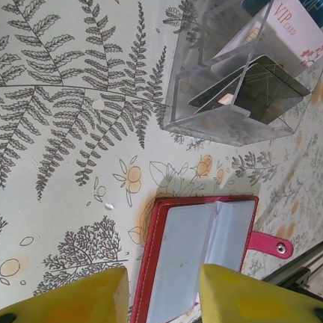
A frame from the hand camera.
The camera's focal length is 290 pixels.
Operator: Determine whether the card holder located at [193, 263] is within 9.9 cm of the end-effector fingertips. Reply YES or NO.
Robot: NO
